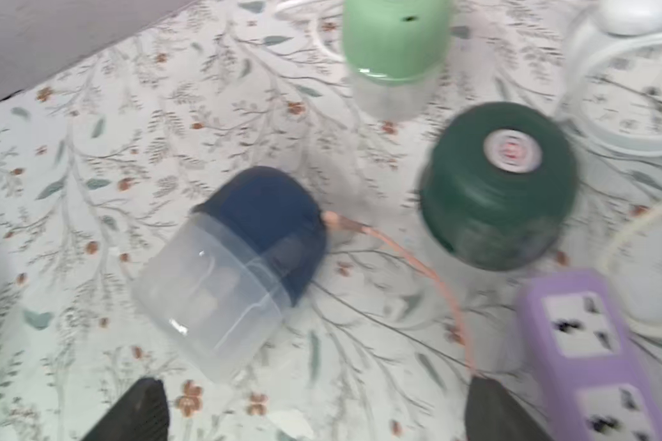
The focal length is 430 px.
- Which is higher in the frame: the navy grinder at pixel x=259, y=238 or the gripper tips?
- The navy grinder at pixel x=259, y=238.
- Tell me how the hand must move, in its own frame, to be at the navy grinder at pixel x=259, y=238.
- 3.6 cm left, then 6.4 cm down, then 14.6 cm forward.
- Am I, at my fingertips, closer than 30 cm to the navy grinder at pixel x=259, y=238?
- Yes.
